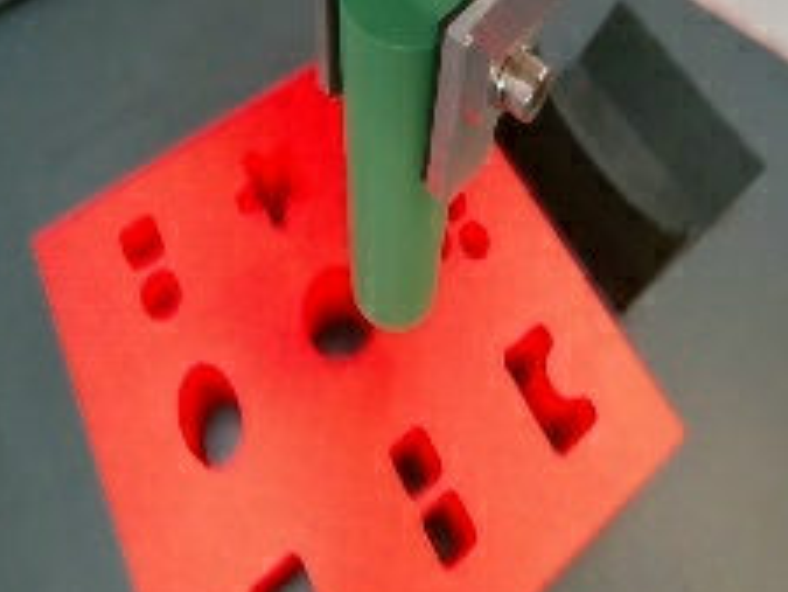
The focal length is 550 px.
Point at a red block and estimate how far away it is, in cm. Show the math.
Position in the image: (429, 485)
Edges: (119, 533), (564, 255)
Size in pixels = sqrt((564 - 119)^2 + (533 - 255)^2) = 525 px
Actual size: about 22.5 cm
Depth = focal length * actual size / size in pixels = 550 * 22.5 / 525 = 23.6 cm
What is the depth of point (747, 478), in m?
0.288
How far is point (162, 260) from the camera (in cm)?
27.0
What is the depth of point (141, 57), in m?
0.377
